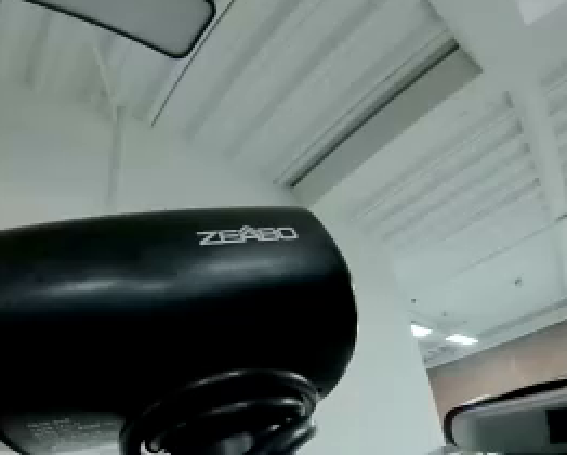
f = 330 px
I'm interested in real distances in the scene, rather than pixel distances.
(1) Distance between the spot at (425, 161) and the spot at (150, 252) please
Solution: Roughly 6.9ft
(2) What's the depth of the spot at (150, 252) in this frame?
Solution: Roughly 0.3ft
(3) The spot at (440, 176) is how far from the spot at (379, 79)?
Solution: Roughly 2.7ft
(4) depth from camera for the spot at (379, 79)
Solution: Roughly 5.1ft
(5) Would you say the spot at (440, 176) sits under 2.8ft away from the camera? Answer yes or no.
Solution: No
